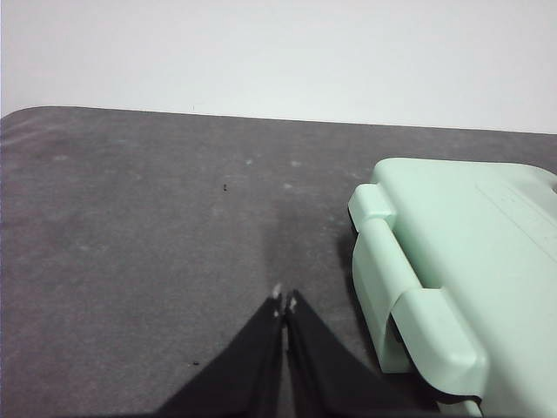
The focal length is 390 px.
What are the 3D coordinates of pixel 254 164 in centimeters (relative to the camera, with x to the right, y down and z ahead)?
(-4.1, -6.1, 52.7)

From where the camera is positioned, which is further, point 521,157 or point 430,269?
point 521,157

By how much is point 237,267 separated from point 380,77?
491 mm

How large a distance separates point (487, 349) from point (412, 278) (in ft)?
0.197

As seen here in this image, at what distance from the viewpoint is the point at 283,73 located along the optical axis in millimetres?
668

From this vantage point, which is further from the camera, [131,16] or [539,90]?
[539,90]

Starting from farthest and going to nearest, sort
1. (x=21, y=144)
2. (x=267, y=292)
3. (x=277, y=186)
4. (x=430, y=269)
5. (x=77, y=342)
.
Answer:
1. (x=21, y=144)
2. (x=277, y=186)
3. (x=267, y=292)
4. (x=77, y=342)
5. (x=430, y=269)

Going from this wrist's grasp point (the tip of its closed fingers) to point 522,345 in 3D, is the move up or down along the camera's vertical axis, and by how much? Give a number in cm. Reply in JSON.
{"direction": "down", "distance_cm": 2.9}

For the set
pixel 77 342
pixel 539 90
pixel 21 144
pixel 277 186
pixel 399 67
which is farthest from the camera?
pixel 539 90

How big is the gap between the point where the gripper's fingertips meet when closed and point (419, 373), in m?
0.104

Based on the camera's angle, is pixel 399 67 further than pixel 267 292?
Yes

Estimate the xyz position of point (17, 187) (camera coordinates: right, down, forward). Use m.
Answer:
(-0.284, -0.023, 0.422)

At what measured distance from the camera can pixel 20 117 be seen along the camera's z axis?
23.86 inches

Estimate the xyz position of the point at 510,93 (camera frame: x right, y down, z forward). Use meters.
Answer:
(0.410, -0.211, 0.724)

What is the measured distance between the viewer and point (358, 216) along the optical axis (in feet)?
0.981

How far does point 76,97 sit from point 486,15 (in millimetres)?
688

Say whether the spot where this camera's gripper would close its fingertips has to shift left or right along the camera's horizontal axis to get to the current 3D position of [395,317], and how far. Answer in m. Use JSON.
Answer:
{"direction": "right", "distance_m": 0.059}

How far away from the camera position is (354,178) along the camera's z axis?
0.518m

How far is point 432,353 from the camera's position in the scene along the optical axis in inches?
7.25

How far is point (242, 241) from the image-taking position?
37.3 cm

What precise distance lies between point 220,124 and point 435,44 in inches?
15.09

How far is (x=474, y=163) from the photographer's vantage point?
354 millimetres

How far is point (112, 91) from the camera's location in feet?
2.153

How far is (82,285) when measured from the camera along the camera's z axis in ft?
1.000

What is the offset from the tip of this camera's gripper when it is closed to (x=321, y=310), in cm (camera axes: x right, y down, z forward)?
(2.7, 4.8, 18.1)

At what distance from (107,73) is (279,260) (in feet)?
1.585
